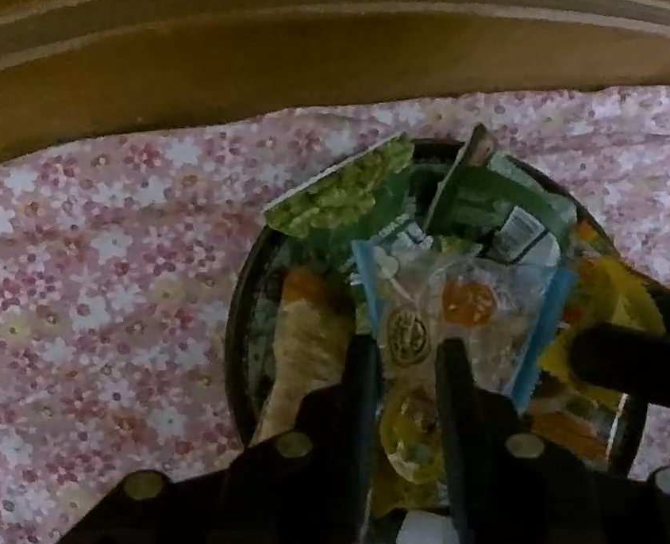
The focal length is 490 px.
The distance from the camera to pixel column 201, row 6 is 12.5 cm.
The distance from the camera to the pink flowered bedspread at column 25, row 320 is 14.9 cm.
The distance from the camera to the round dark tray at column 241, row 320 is 15.8 cm.
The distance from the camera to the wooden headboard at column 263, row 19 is 13.1 cm.
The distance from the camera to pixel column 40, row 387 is 14.8 cm.
